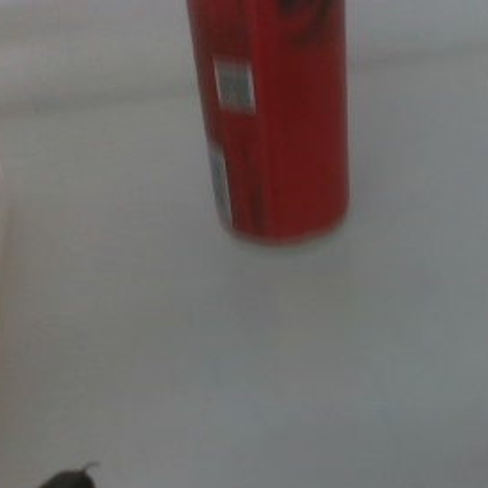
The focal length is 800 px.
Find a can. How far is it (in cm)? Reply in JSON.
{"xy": [270, 43], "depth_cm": 26.7}
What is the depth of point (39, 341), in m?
0.303
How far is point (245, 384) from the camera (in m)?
0.279
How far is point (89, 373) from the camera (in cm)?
28.7
